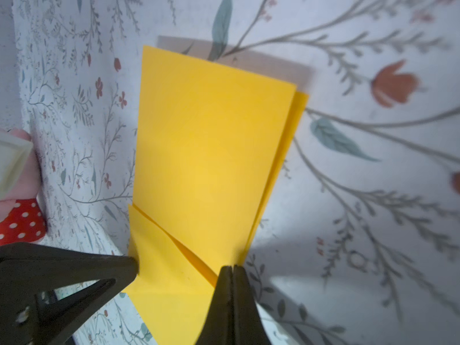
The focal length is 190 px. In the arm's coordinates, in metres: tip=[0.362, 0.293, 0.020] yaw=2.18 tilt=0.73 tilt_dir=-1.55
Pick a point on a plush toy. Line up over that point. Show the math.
Plush toy: pixel (12, 217)
Where the gripper would land: (237, 273)
Error right in the picture ≈ -0.415 m
Error up in the picture ≈ -0.043 m (measured parallel to the ground, though from here the point appears above the landing spot)
Picture right, in the arm's axes = (cos(yaw), sin(yaw)) = (cos(2.18), sin(2.18)) = (-0.572, 0.820)
Picture up, in the arm's axes = (-sin(yaw), cos(yaw)) = (-0.820, -0.572)
Move = error right · picture right + error up · picture up = -0.415 · (-0.572, 0.820) + (-0.043) · (-0.820, -0.572) = (0.273, -0.316) m
Target = tip + move = (0.362, 0.293) + (0.273, -0.316) = (0.635, -0.023) m
Distance to move = √(0.273² + (-0.316)²) = 0.418 m
Lined up before the move (within 0.02 m)? 0.418 ≥ 0.02, so no
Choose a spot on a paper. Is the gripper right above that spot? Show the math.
Paper: pixel (221, 115)
Where the gripper would land: (237, 273)
Error right in the picture ≈ -0.005 m
Error up in the picture ≈ 0.073 m
Picture right, in the arm's axes = (cos(yaw), sin(yaw)) = (cos(2.18), sin(2.18)) = (-0.572, 0.820)
Picture up, in the arm's axes = (-sin(yaw), cos(yaw)) = (-0.820, -0.572)
Move = error right · picture right + error up · picture up = -0.005 · (-0.572, 0.820) + 0.073 · (-0.820, -0.572) = (-0.057, -0.046) m
Target = tip + move = (0.362, 0.293) + (-0.057, -0.046) = (0.305, 0.247) m
Distance to move = √((-0.057)² + (-0.046)²) = 0.073 m
Lined up (within 0.02 m)? 0.073 ≥ 0.02, so no
